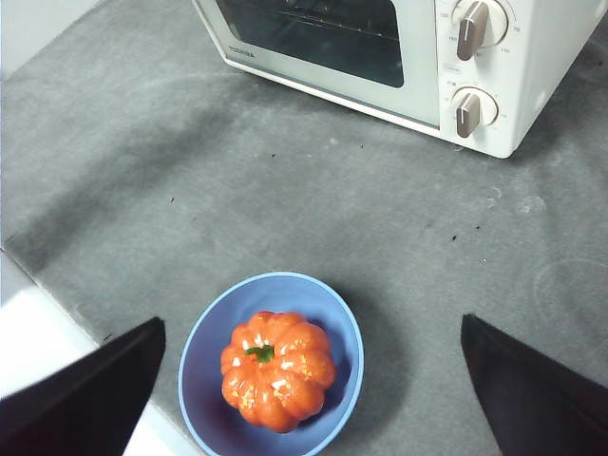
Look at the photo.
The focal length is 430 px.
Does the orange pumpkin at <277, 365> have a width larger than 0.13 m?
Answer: no
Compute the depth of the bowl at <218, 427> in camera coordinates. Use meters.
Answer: 0.304 m from the camera.
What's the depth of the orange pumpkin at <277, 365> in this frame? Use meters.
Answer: The camera is 0.292 m from the orange pumpkin at <277, 365>.
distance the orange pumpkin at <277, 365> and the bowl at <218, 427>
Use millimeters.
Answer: The distance is about 65 mm.
